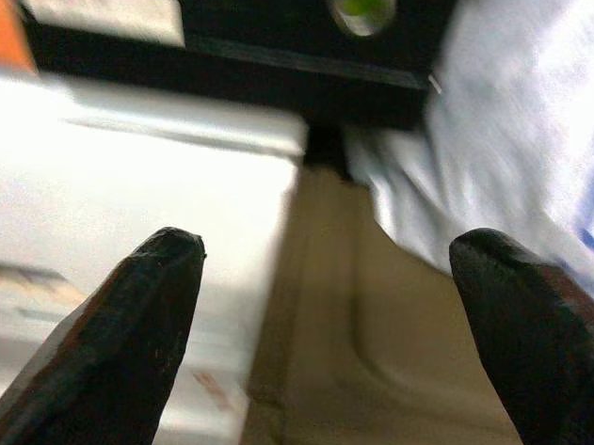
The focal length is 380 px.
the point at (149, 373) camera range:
69 mm
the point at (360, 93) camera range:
192 mm
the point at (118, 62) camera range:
187 mm
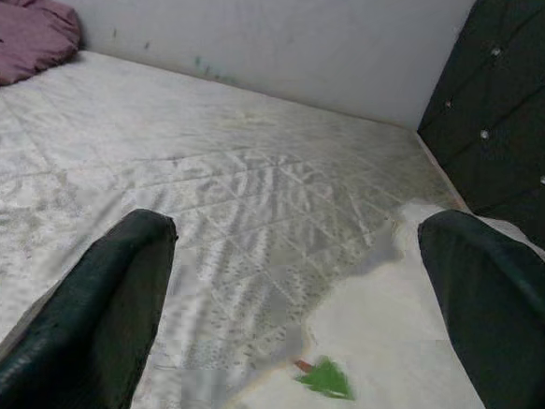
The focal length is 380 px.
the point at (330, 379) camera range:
316 mm
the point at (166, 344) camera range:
447 mm
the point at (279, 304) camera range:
541 mm
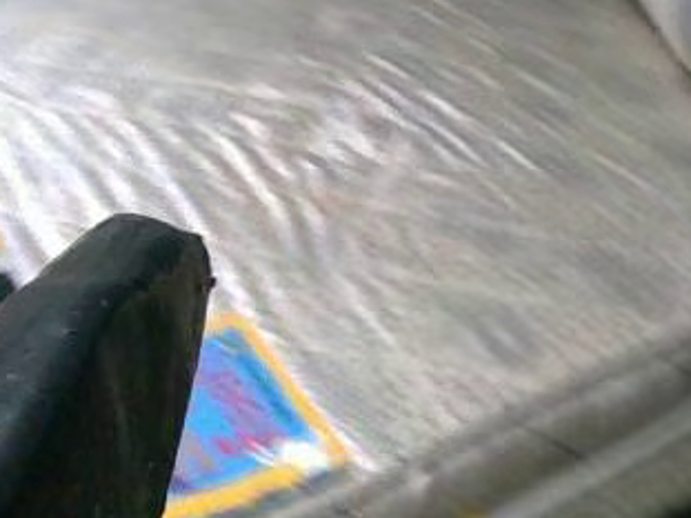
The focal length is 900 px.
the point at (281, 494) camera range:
539 mm
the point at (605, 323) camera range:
689 mm
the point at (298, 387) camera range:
608 mm
